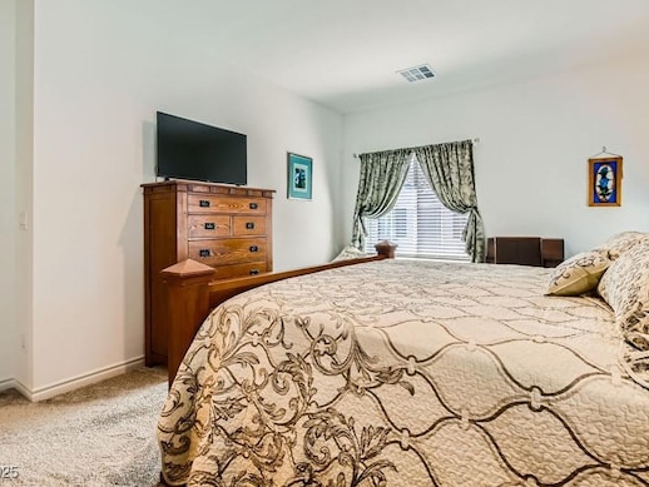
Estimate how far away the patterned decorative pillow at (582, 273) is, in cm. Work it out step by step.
Edges: (545, 293), (611, 261)
True span ≈ 28.9 cm
Span in the image = sqrt((611 - 545)^2 + (293 - 261)^2) = 73 px
Focal length ≈ 370 px
Distance = focal length * true span / span in the image = 370 * 28.9 / 73 = 146.5 cm
